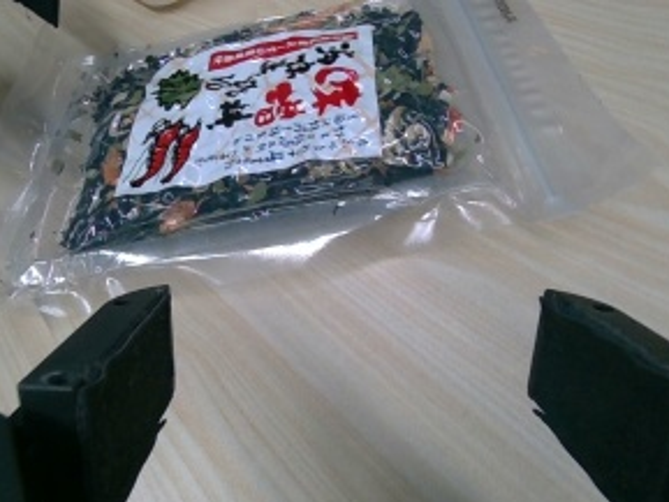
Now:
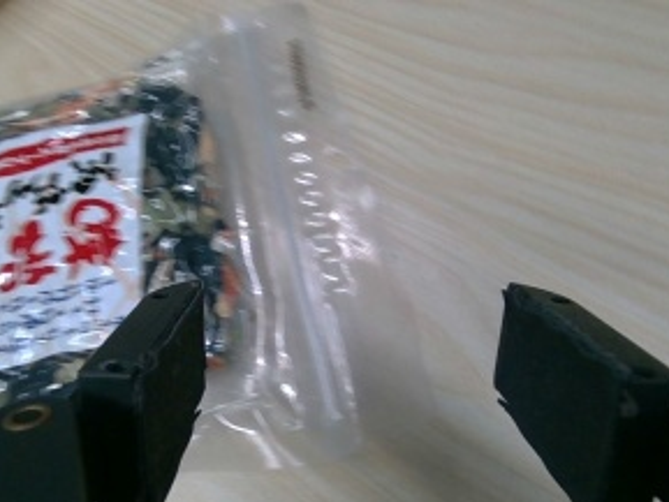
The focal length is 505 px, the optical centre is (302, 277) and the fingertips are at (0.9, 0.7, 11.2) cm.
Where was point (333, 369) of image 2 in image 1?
[547, 174]
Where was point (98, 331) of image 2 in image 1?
[343, 148]
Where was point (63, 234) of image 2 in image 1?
[312, 89]
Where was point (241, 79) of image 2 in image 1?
[450, 5]
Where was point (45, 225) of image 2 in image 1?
[295, 85]
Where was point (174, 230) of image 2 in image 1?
[402, 90]
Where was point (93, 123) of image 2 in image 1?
[328, 29]
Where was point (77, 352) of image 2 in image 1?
[325, 160]
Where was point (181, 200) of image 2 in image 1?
[405, 74]
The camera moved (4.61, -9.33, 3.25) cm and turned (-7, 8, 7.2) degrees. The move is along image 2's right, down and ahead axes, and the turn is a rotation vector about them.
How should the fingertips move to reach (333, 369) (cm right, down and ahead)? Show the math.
In image 1: (547, 174)
Lens distortion: small
With the camera's turn undone = (547, 174) rotated by (7, -8, -7.2) degrees = (454, 90)
Disparity in y = 90 - 369 = -279 px
Pixels from centre = 90 - 277 = -187 px
Depth = (focal length * move down - pixels from centre * move ahead) / disparity = (505 * (-9.33) - (-187) * 3.25) / (-279) = (-4711.65 - (-607.75)) / (-279) = -4103.9 / (-279) = 14.7 cm
Right of the camera = (x - centre x) * depth / focal length = (333 - 302) * 14.7 / 505 = 0.9 cm
Down from the camera = (y - centre y) * depth / focal length = (369 - 277) * 14.7 / 505 = 2.7 cm
Offset = (right, down, depth) - fingertips = (0.9, 2.7, 14.7) - (0.9, 0.7, 11.2) = (0.0, 2.0, 3.5) cm
If I closed now, would that point be between the fingertips? no
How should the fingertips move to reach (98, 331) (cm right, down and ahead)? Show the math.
In image 1: (343, 148)
Lens distortion: small
With the camera's turn undone = (343, 148) rotated by (7, -8, -7.2) degrees = (252, 80)
Disparity in y = 80 - 331 = -251 px
Pixels from centre = 80 - 277 = -197 px
Depth = (focal length * move down - pixels from centre * move ahead) / disparity = (505 * (-9.33) - (-197) * 3.25) / (-251) = (-4711.65 - (-640.25)) / (-251) = -4071.4 / (-251) = 16.2 cm
Right of the camera = (x - centre x) * depth / focal length = (98 - 302) * 16.2 / 505 = -6.5 cm
Down from the camera = (y - centre y) * depth / focal length = (331 - 277) * 16.2 / 505 = 1.7 cm
Offset = (right, down, depth) - fingertips = (-6.5, 1.7, 16.2) - (0.9, 0.7, 11.2) = (-7.4, 1.0, 5.0) cm
If I closed now, would that point be between the fingertips? no
